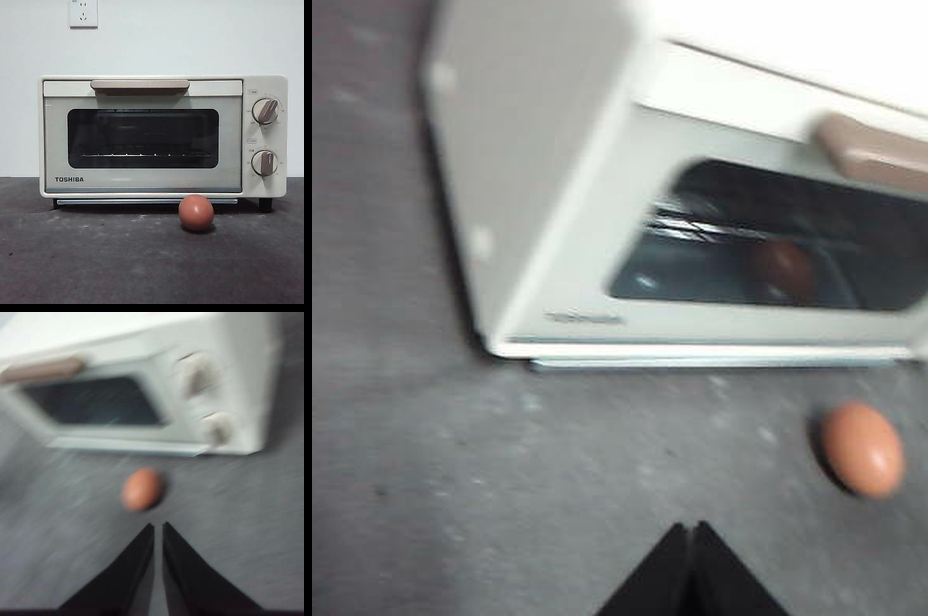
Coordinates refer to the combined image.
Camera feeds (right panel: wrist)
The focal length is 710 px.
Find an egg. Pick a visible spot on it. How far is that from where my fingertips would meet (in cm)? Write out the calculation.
Where the fingertips would meet: at (697, 542), depth ≈ 12.3 cm
Egg: at (862, 446), depth ≈ 42.2 cm
Ahead = object depth - fingertip depth = 42.2 - 12.3 = 29.9 cm
Right of the fingertips ≈ 10.0 cm
Down from the fingertips ≈ 1.6 cm
Straight-line distance = sqrt(ahead^2 + right^2 + down^2) = sqrt(29.9^2 + 10.0^2 + 1.6^2) = 31.6 cm
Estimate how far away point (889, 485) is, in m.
0.43
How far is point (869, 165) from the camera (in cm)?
26.5
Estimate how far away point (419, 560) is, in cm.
29.2
